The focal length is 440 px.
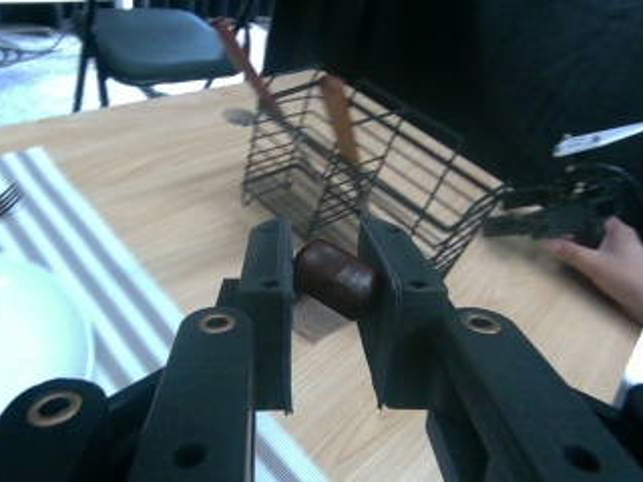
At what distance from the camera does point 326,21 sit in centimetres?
162.8

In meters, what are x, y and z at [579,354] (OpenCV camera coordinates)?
(0.242, 0.107, 0.432)

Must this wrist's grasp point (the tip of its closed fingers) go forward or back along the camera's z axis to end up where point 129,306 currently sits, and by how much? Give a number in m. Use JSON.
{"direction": "forward", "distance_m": 0.217}

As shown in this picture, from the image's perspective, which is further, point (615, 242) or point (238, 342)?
point (615, 242)

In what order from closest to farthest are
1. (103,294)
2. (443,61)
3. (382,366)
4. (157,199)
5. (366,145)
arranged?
(382,366) → (103,294) → (157,199) → (366,145) → (443,61)

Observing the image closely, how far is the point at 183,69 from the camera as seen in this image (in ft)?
3.467

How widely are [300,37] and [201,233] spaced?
1.477 metres

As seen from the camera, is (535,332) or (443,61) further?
(443,61)

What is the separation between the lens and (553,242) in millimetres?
496

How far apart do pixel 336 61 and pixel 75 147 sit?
1.406 m

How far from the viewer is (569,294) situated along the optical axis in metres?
0.496

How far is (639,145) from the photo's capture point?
1184mm

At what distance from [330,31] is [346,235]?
141.1 centimetres

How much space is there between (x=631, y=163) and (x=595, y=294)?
2.959ft

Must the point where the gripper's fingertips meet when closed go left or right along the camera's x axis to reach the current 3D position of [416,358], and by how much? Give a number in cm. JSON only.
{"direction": "right", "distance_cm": 1.8}

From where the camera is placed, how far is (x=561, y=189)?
0.533m

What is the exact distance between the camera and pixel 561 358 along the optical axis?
1.381ft

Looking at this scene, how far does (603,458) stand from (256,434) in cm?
27.3

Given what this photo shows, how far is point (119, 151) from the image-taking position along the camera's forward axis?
46.5 cm

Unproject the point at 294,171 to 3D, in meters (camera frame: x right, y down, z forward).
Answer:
(-0.034, -0.083, 0.525)

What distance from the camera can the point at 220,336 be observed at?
67mm

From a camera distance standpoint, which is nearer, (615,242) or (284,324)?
(284,324)

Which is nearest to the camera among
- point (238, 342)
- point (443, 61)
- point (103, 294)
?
point (238, 342)

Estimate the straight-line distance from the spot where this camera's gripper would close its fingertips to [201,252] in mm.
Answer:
301

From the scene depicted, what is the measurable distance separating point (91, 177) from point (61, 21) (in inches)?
79.58

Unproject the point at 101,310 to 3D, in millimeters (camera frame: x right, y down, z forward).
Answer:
(-169, 53, 321)

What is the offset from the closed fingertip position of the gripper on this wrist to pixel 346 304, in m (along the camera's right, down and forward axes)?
(0.006, 0.006, -0.023)
